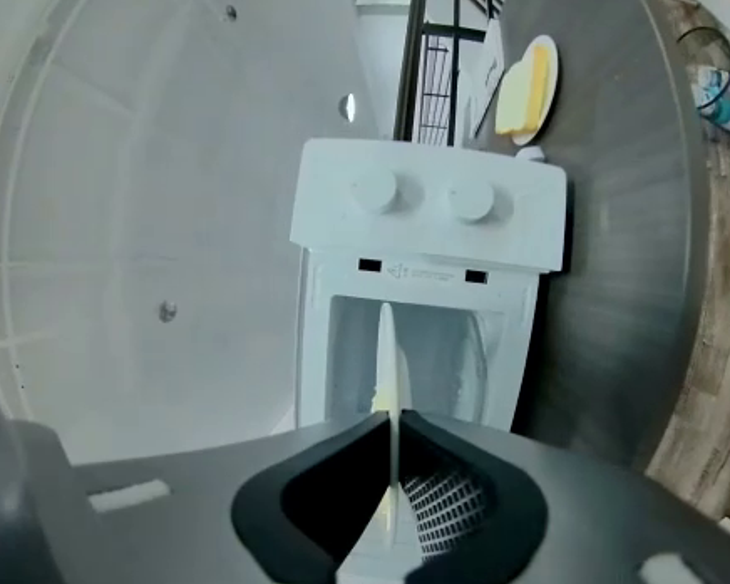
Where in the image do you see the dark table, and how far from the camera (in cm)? (606, 235), 14.7 cm
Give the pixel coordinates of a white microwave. (432, 220)
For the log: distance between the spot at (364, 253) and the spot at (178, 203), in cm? Approximately 339.8 cm.
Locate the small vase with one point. I can't spot any small vase.
